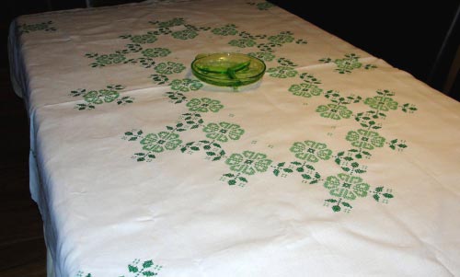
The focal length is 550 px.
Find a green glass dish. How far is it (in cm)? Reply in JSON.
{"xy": [227, 69], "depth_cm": 133.2}
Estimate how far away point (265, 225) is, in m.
0.943
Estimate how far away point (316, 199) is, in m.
0.991
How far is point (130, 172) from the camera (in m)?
1.032
